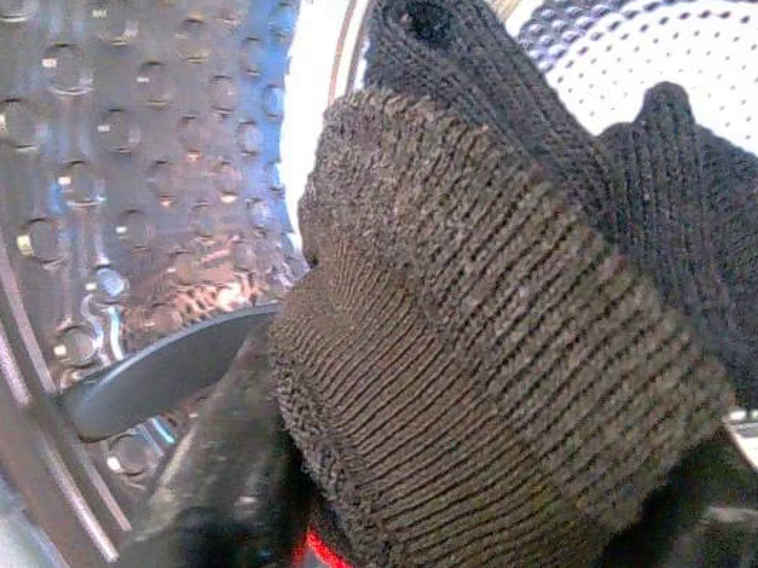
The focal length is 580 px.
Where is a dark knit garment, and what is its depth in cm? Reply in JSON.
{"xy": [493, 387], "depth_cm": 5.6}
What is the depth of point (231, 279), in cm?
39.4
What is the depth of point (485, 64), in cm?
6.4
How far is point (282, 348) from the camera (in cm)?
6.5
